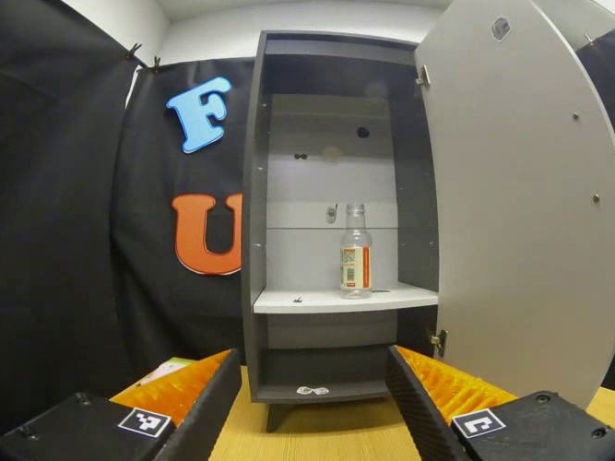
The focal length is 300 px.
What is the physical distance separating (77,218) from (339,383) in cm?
91.4

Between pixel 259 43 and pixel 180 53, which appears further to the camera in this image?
pixel 180 53

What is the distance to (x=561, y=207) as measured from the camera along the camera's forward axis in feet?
0.739

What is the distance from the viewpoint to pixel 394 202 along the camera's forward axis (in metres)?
0.737

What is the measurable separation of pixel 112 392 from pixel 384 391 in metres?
0.953

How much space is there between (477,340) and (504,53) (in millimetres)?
477

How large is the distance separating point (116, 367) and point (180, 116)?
1.066 m

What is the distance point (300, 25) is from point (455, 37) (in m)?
1.568

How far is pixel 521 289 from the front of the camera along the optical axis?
28.8 cm

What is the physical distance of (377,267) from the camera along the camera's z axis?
0.734 metres

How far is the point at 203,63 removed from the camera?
37.86 inches

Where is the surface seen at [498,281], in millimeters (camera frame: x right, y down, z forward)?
(258, 82, 336)

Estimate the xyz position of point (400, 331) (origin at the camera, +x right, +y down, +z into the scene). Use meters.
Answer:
(0.237, 0.298, 0.692)

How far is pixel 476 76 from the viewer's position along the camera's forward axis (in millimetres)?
338

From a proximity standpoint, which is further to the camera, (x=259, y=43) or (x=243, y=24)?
(x=243, y=24)

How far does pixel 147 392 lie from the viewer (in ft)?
0.306

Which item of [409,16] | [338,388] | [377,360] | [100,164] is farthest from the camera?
[409,16]

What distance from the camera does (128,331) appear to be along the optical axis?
0.877 metres

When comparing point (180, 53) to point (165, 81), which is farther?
point (180, 53)

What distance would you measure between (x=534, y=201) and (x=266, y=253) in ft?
1.931

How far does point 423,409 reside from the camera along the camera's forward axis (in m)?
0.089

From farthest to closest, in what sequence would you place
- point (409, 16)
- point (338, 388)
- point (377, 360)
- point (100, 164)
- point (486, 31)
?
1. point (409, 16)
2. point (100, 164)
3. point (377, 360)
4. point (338, 388)
5. point (486, 31)

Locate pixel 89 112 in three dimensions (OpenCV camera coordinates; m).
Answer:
(-0.761, -0.452, 0.732)
